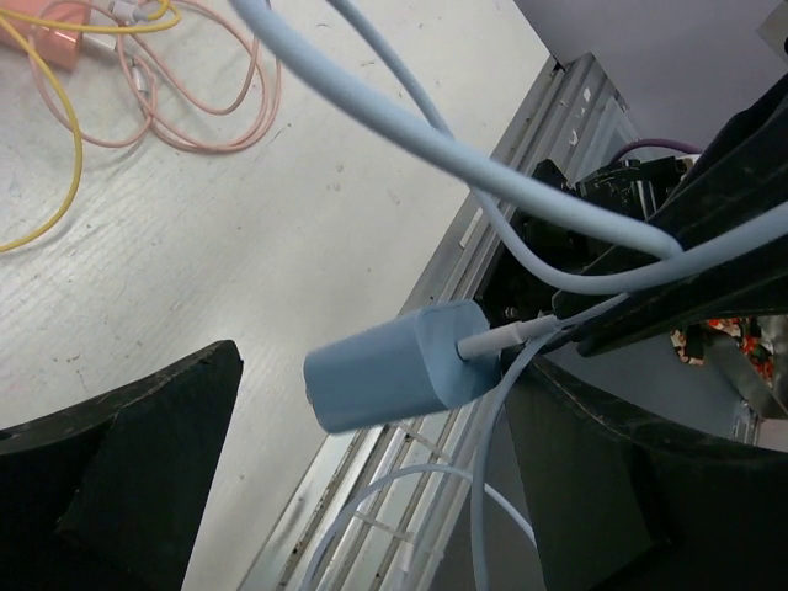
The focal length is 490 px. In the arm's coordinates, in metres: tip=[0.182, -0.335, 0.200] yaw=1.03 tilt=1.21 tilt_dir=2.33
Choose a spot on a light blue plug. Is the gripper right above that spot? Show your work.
Light blue plug: at (398, 369)
Spot straight below the gripper: (367, 354)
Offset right in the image ≈ -0.009 m (measured parallel to the ground, though from here the point appears right of the landing spot)
Offset up in the image ≈ -0.008 m
Image right, in the arm's axes = (cos(yaw), sin(yaw)) = (cos(1.03), sin(1.03)) = (0.515, 0.857)
Image up, in the arm's axes = (-sin(yaw), cos(yaw)) = (-0.857, 0.515)
Move = offset right × image right + offset up × image up = -0.009 × (0.515, 0.857) + (-0.008) × (-0.857, 0.515) = (0.002, -0.012) m
Target = tip + move = (0.182, -0.335) + (0.002, -0.012) = (0.184, -0.347) m
Distance to move = √(0.002² + (-0.012)²) = 0.012 m
Lined up (within 0.02 m)? 0.012 < 0.02, so yes
